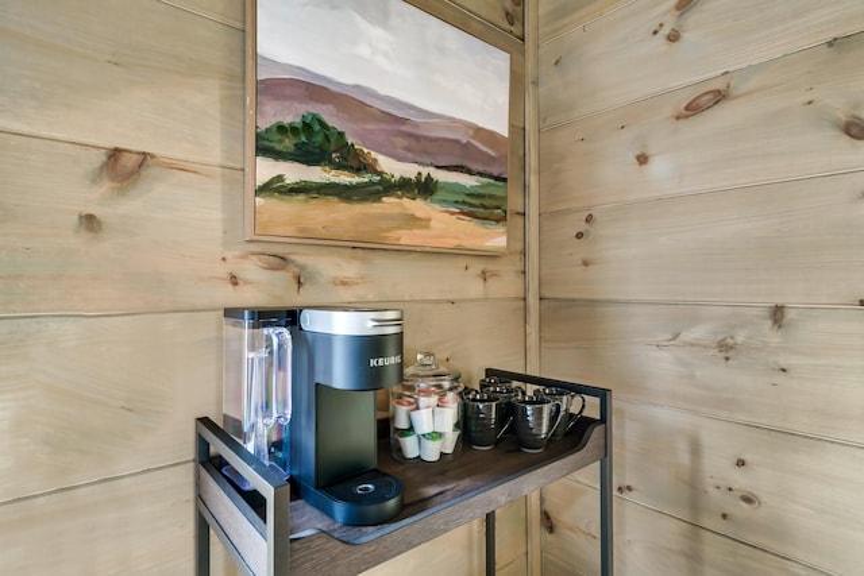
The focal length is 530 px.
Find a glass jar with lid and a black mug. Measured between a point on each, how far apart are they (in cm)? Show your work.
Glass jar with lid: pixel (425, 412), depth ≈ 90.4 cm
Black mug: pixel (483, 420), depth ≈ 94.3 cm
Gap across the image ≈ 10.6 cm
Depth gap = 94.3 - 90.4 = 3.9 cm
Distance = √(gap across the image² + depth gap²) = √(10.6² + 3.9²) = 11.3 cm
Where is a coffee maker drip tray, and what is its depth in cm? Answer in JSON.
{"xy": [359, 498], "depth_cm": 71.0}
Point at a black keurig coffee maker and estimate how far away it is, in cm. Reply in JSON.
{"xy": [344, 410], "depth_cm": 77.4}
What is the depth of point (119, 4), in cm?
79.7
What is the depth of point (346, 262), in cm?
103.0
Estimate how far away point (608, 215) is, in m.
1.24
